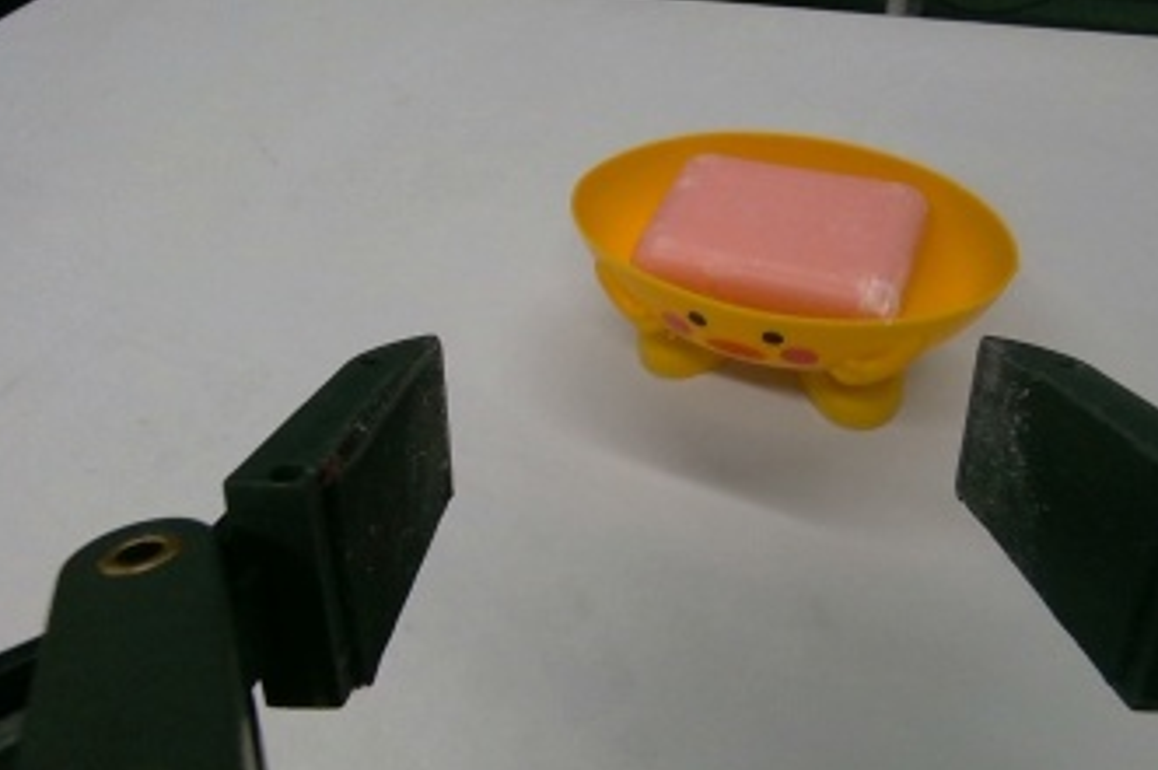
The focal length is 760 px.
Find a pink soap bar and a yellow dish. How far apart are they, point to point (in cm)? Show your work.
Pink soap bar: at (785, 239), depth ≈ 21.0 cm
Yellow dish: at (848, 355), depth ≈ 19.8 cm
Difference across the image ≈ 3.5 cm
Depth difference = 21.0 - 19.8 = 1.2 cm
Straight-line distance = √(difference across the image² + depth difference²) = √(3.5² + 1.2²) = 3.7 cm
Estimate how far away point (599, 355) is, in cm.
26.7
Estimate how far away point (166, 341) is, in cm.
30.1
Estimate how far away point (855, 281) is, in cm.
19.7
